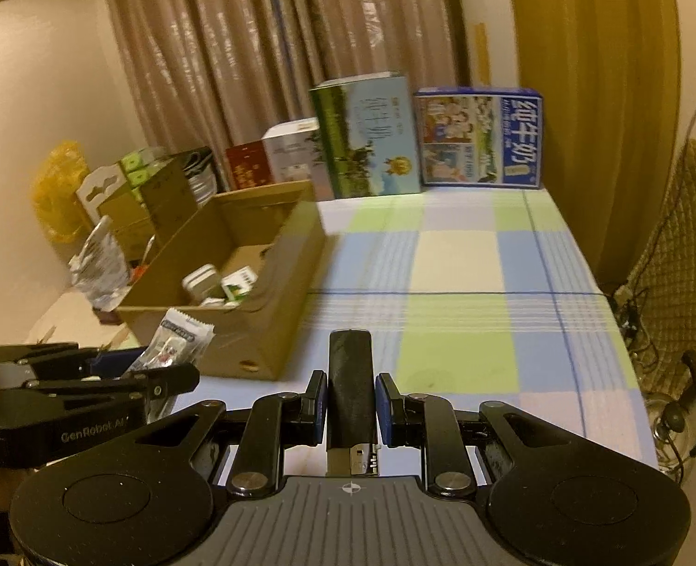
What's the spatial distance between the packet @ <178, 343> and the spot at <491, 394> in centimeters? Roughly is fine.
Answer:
It comes to 33cm.
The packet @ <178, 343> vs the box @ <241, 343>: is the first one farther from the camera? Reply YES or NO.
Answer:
NO.
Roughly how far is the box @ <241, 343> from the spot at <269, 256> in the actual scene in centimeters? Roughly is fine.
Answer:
Close to 11cm.
